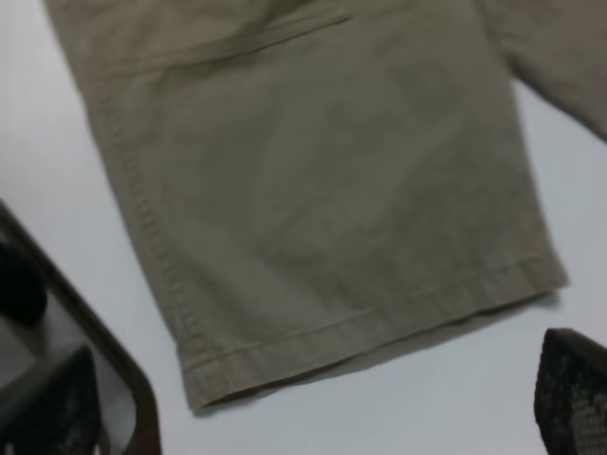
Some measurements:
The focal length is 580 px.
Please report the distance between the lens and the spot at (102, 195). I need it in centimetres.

Depth: 32.5 cm.

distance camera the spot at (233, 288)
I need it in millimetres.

Maybe 328 mm.

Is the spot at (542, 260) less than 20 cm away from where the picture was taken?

No

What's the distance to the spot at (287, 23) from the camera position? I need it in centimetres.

Roughly 34.4 cm.

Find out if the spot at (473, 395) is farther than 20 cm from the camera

Yes

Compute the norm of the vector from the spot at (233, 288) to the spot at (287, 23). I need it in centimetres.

approx 16.0 cm

